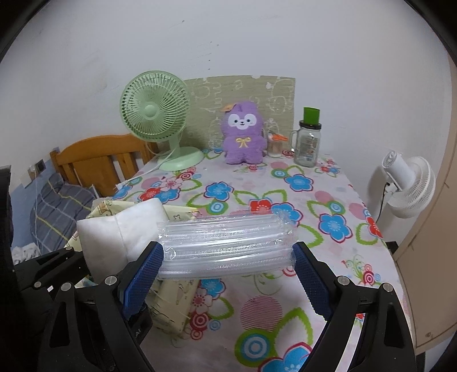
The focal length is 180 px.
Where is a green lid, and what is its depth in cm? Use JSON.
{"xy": [310, 114], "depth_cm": 43.5}
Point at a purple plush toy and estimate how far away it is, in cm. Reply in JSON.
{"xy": [242, 124], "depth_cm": 52.1}
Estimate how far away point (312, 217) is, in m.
0.342
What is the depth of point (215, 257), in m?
0.112
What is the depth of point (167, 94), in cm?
38.1
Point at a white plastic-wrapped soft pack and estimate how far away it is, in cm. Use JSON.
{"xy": [238, 244], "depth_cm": 11.7}
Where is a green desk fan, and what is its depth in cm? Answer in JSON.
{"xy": [154, 101], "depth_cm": 38.6}
